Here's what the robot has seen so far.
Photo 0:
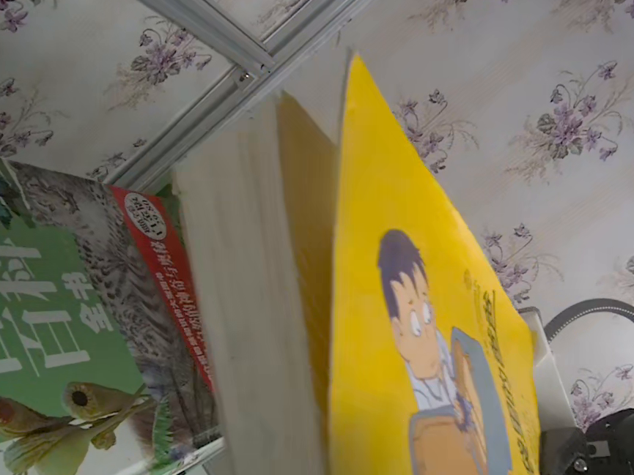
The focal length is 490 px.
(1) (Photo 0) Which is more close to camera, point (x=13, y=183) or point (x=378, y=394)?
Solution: Point (x=378, y=394)
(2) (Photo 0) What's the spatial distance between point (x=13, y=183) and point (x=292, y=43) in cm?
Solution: Approx. 51.4 cm
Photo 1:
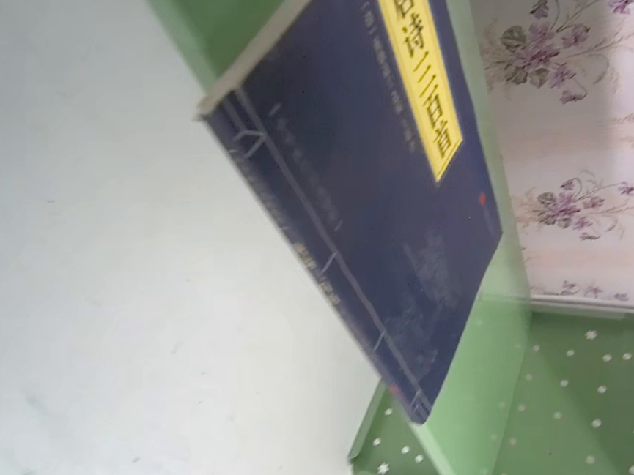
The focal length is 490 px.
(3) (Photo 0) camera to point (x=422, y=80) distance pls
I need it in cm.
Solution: Approx. 70.9 cm
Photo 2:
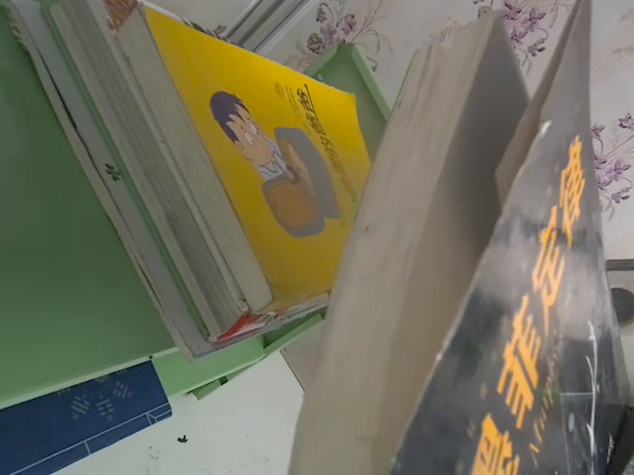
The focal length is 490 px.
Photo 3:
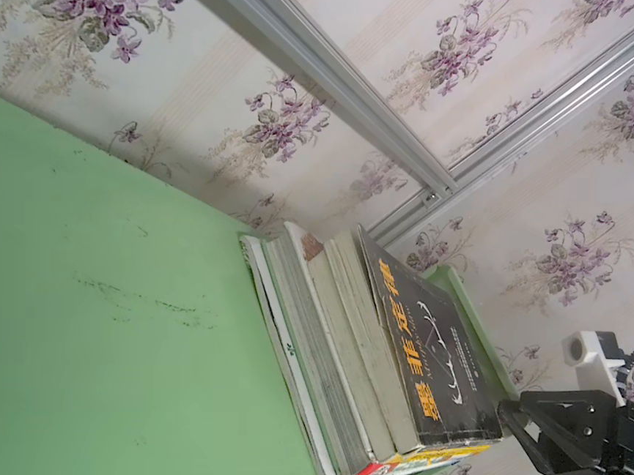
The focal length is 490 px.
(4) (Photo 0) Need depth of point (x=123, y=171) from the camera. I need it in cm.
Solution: Approx. 79.6 cm
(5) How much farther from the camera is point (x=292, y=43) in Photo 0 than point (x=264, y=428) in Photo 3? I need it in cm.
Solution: 45.1 cm
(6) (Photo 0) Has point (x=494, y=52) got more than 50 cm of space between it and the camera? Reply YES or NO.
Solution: YES
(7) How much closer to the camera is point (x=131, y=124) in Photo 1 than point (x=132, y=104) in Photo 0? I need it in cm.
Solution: 42.3 cm
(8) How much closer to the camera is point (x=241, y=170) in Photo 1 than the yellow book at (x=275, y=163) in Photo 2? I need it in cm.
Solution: 13.1 cm
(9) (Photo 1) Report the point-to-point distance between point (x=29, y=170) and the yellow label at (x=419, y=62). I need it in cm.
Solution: Approx. 17.6 cm
